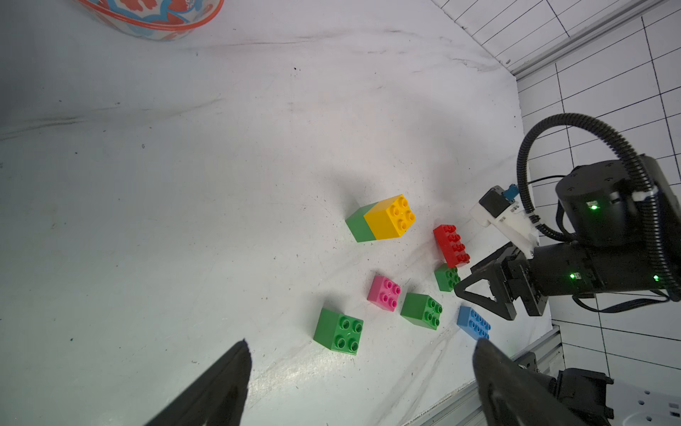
**Question:** in gripper-cam coordinates, is the patterned bowl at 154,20 an up move or a down move?
**Answer:** up

**Question:** how much do we shift the wrist sideways to center the fingers on the pink cube at 384,293
Give it in centimetres. Round it.
**Answer:** right: 4

**Question:** Along the gripper's forward direction, how far do the fingertips have left to the pink cube at 384,293, in centimetres? Round it.
**Answer:** 16

**Question:** Along the approach direction, how far must the gripper still advance to reach the green cube at 339,329, in centimetres? Round it.
**Answer:** 10

**Question:** Along the direction of approach, how far does the blue brick at 469,320 lie ahead of the tips, in centimetres? Round it.
**Answer:** 21

